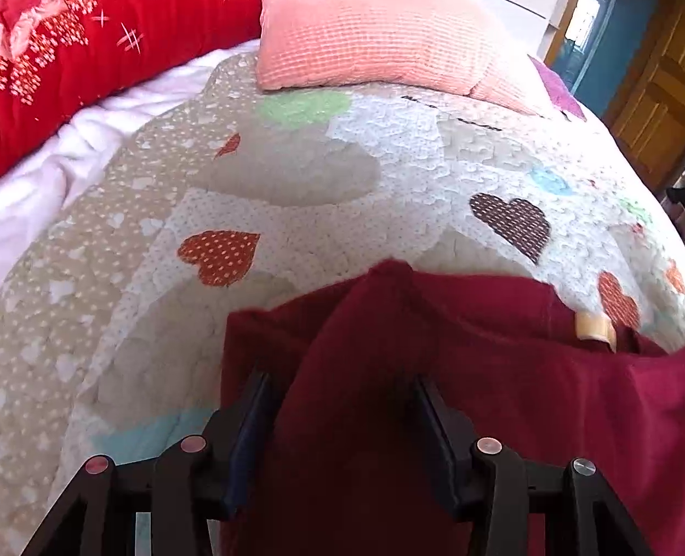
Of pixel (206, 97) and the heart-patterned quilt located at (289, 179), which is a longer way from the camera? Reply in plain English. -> That's pixel (206, 97).
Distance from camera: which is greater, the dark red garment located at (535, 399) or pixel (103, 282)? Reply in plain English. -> Pixel (103, 282), by depth.
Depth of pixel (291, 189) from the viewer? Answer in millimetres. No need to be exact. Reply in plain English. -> Maybe 214 mm.
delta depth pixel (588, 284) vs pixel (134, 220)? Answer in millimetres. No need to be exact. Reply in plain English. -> I'd say 33 mm.
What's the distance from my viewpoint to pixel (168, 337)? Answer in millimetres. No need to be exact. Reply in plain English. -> Looks like 141 mm.
